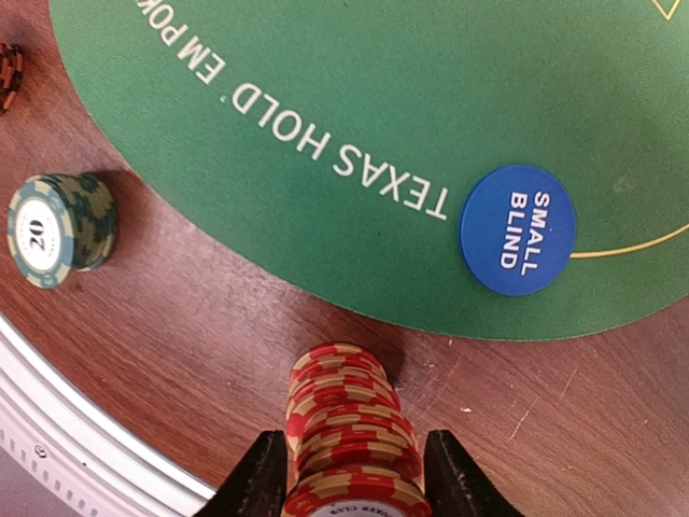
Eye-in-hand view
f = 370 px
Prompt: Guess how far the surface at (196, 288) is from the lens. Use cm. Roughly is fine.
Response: 13

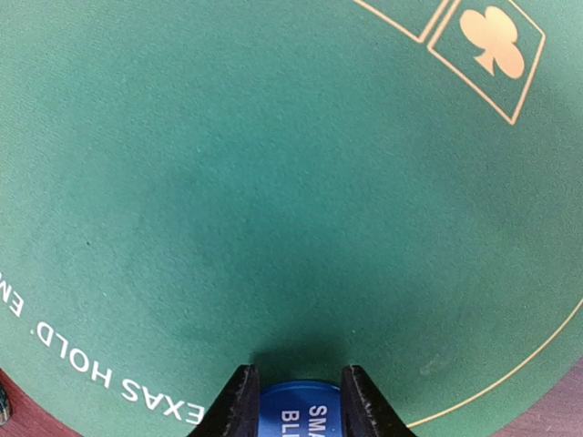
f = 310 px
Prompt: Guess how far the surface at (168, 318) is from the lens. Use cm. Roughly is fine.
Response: 9

